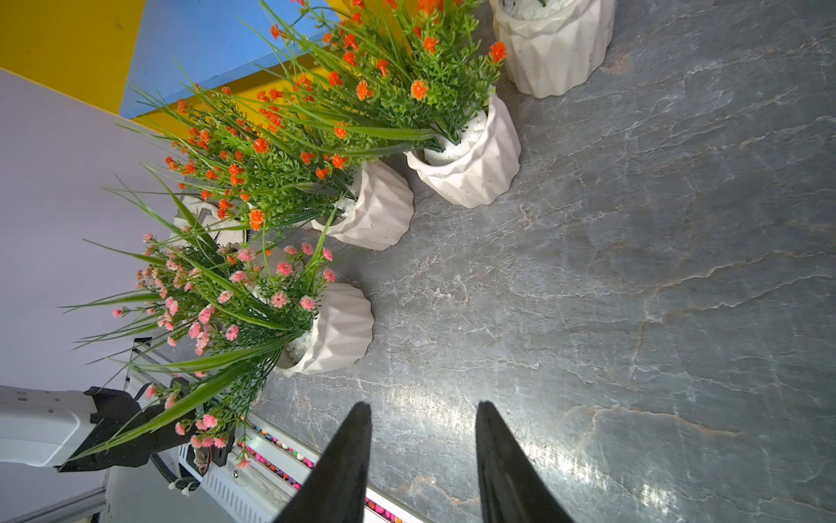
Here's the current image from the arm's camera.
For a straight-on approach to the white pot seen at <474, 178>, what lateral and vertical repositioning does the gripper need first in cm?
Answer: 4.3 centimetres to the right, 3.3 centimetres up.
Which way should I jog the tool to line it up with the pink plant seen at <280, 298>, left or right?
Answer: Left.
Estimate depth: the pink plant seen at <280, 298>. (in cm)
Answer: About 20.8 centimetres.
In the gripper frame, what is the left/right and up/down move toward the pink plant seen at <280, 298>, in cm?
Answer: 10.1 centimetres to the left, 3.1 centimetres down.
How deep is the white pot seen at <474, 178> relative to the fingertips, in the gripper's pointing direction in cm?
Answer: About 17.6 centimetres.
